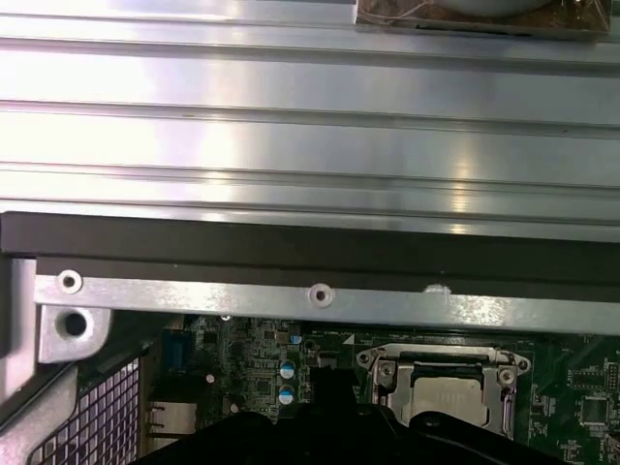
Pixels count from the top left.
1. Work out how far the spot at pixel (339, 36) is from the camera's viewpoint.
about 9.6 inches
2. Along the viewing direction, how far away is the cpu? (Use not visible if it's out of view.)
about 8.7 inches
